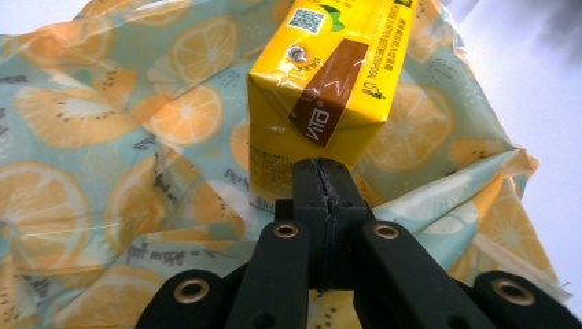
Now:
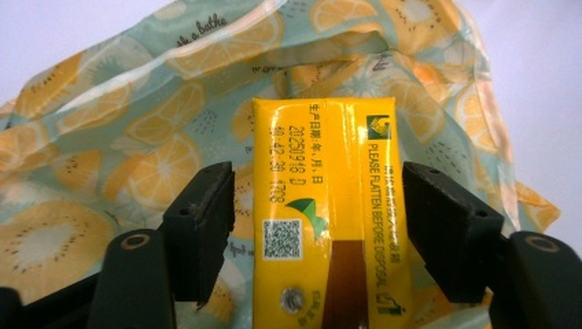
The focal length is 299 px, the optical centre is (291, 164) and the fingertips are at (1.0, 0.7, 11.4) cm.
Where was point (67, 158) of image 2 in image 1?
[109, 70]
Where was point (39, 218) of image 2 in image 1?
[81, 96]
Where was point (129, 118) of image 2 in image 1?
[183, 25]
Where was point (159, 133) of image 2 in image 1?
[195, 64]
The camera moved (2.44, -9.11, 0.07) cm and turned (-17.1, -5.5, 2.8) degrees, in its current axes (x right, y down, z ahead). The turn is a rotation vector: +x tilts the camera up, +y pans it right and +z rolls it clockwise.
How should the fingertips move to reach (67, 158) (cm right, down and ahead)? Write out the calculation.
In image 1: (109, 70)
Lens distortion: small
Without the rotation = (109, 70) rotated by (17.1, 5.5, -2.8) degrees = (117, -23)
Shift in y = -23 - 158 = -181 px
Pixels from centre = -23 - 164 = -187 px
Depth = (focal length * move down - pixels from centre * move ahead) / shift = (299 * (-9.11) - (-187) * 0.07) / (-181) = (-2723.89 - (-13.09)) / (-181) = -2710.8 / (-181) = 15.0 cm
Right of the camera = (x - centre x) * depth / focal length = (67 - 291) * 15.0 / 299 = -11.2 cm
Down from the camera = (y - centre y) * depth / focal length = (158 - 164) * 15.0 / 299 = -0.3 cm
From the fingertips = (right, down, depth) - fingertips = (-11.2, -0.3, 15.0) - (1.0, 0.7, 11.4) = (-12.2, -1.0, 3.6) cm
Between the fingers? no
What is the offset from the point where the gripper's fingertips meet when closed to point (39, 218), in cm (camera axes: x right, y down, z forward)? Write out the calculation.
In image 1: (81, 96)
Lens distortion: small
Without the rotation = (81, 96) rotated by (17.1, 5.5, -2.8) degrees = (96, 11)
Shift in y = 11 - 218 = -207 px
Pixels from centre = 11 - 164 = -153 px
Depth = (focal length * move down - pixels from centre * move ahead) / shift = (299 * (-9.11) - (-153) * 0.07) / (-207) = (-2723.89 - (-10.71)) / (-207) = -2713.18 / (-207) = 13.1 cm
Right of the camera ~ -11.2 cm
Down from the camera ~ 2.4 cm
From the fingertips = (right, down, depth) - fingertips = (-11.2, 2.4, 13.1) - (1.0, 0.7, 11.4) = (-12.2, 1.7, 1.7) cm
Between the fingers? no
